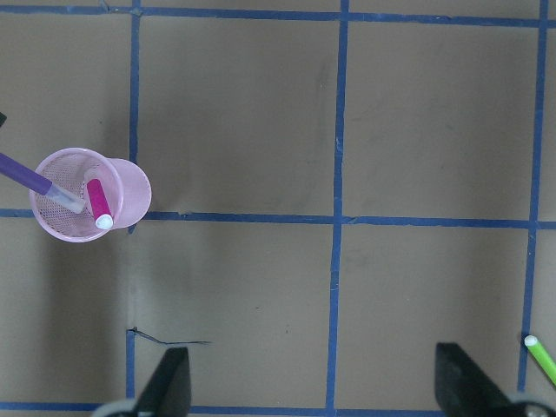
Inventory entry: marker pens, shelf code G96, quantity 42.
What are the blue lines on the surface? They look like strips of blue tape laid out in a grid.
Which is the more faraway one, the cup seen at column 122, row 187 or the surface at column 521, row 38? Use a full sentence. Of the cup seen at column 122, row 187 and the surface at column 521, row 38, the camera is farther from the surface at column 521, row 38.
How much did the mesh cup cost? Can't tell from the photo.
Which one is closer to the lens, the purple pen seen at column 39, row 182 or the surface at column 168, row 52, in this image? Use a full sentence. Depth-wise, of the purple pen seen at column 39, row 182 and the surface at column 168, row 52, the nearer is the purple pen seen at column 39, row 182.
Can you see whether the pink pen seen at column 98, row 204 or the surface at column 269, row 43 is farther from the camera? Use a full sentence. Seen from the camera, of the pink pen seen at column 98, row 204 and the surface at column 269, row 43 the further one is the surface at column 269, row 43.
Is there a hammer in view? No, there isn't.
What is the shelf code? The shelf code is G96.
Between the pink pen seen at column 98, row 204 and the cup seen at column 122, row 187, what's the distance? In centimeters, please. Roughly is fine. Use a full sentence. The direct distance between the pink pen seen at column 98, row 204 and the cup seen at column 122, row 187 works out to 3 cm.
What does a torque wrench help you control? It helps you control how tightly a bolt or nut is turned.
